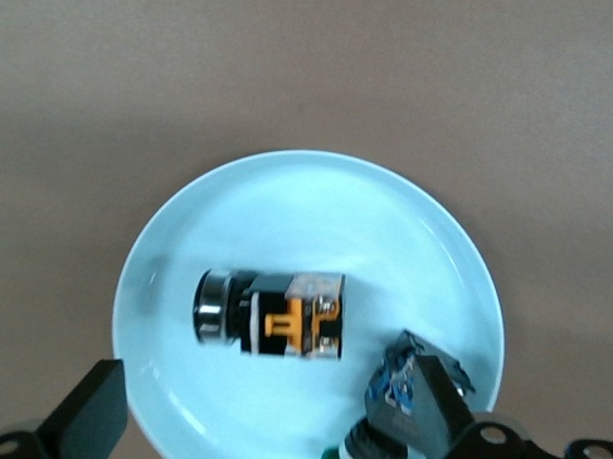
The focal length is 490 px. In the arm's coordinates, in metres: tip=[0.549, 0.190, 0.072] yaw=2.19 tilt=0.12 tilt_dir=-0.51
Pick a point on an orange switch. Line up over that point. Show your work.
Orange switch: at (275, 313)
Going straight down, the gripper lands at: (291, 313)
Gap right in the image: about -0.006 m
Gap up in the image: about 0.000 m
Image right, in the arm's axes = (cos(yaw), sin(yaw)) = (cos(2.19), sin(2.19)) = (-0.580, 0.814)
Image up, in the arm's axes = (-sin(yaw), cos(yaw)) = (-0.814, -0.580)
Move = gap right * image right + gap up * image up = -0.006 * (-0.580, 0.814) + 0.000 * (-0.814, -0.580) = (0.003, -0.005) m
Target = tip + move = (0.549, 0.190) + (0.003, -0.005) = (0.552, 0.185) m
Length of the move = sqrt(0.003^2 + (-0.005)^2) = 0.006 m
Lined up already (within 0.02 m)? 0.006 < 0.02, so yes
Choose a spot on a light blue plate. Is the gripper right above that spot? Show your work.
Light blue plate: at (275, 203)
Going straight down, the gripper lands at: (291, 313)
Gap right in the image: about -0.011 m
Gap up in the image: about 0.043 m
Image right, in the arm's axes = (cos(yaw), sin(yaw)) = (cos(2.19), sin(2.19)) = (-0.580, 0.814)
Image up, in the arm's axes = (-sin(yaw), cos(yaw)) = (-0.814, -0.580)
Move = gap right * image right + gap up * image up = -0.011 * (-0.580, 0.814) + 0.043 * (-0.814, -0.580) = (-0.029, -0.034) m
Target = tip + move = (0.549, 0.190) + (-0.029, -0.034) = (0.520, 0.156) m
Length of the move = sqrt((-0.029)^2 + (-0.034)^2) = 0.045 m
Lined up (within 0.02 m)? 0.045 >= 0.02, so no
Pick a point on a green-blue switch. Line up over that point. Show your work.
Green-blue switch: at (376, 450)
Going straight down, the gripper lands at: (291, 313)
Gap right in the image: about 0.037 m
Gap up in the image: about -0.067 m
Image right, in the arm's axes = (cos(yaw), sin(yaw)) = (cos(2.19), sin(2.19)) = (-0.580, 0.814)
Image up, in the arm's axes = (-sin(yaw), cos(yaw)) = (-0.814, -0.580)
Move = gap right * image right + gap up * image up = 0.037 * (-0.580, 0.814) + (-0.067) * (-0.814, -0.580) = (0.033, 0.069) m
Target = tip + move = (0.549, 0.190) + (0.033, 0.069) = (0.582, 0.259) m
Length of the move = sqrt(0.033^2 + 0.069^2) = 0.076 m
Lined up already (within 0.02 m)? 0.076 >= 0.02, so no
